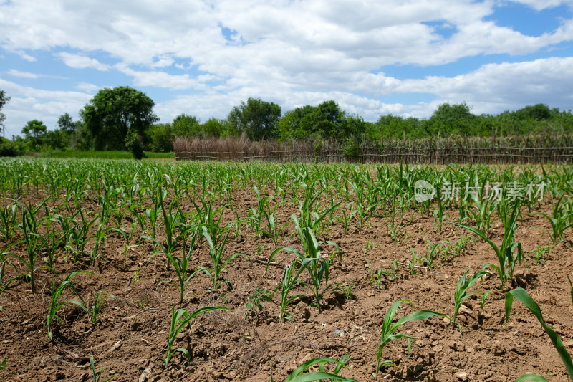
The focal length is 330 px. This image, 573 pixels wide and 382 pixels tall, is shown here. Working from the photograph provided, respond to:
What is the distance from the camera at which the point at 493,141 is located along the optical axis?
13.1 m

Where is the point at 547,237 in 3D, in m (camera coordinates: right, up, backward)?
(2.32, -0.41, -2.96)

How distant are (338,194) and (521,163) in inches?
461

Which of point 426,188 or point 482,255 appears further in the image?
point 426,188

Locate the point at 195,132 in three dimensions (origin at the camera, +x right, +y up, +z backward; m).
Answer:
(-17.17, 11.04, -62.66)

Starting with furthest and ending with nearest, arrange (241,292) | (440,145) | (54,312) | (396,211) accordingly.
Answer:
(440,145), (396,211), (241,292), (54,312)

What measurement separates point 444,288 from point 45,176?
5.86 m

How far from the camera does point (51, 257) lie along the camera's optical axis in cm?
228

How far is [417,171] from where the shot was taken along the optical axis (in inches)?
165

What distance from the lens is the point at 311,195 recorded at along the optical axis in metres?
4.20

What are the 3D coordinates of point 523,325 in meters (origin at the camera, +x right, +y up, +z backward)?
(1.19, -0.68, -1.68)

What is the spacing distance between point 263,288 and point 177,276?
2.19ft

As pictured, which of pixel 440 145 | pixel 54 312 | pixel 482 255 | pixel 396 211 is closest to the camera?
pixel 54 312

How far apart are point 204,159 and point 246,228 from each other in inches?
934

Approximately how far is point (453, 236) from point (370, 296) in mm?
1438

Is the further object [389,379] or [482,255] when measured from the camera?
[482,255]

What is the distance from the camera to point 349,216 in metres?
3.44

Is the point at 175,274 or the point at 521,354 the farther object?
the point at 175,274

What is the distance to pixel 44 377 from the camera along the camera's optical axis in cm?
144

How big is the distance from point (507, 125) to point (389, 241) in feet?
170

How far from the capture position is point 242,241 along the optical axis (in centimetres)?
303

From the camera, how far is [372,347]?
156 cm

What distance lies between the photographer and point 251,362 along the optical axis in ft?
5.01
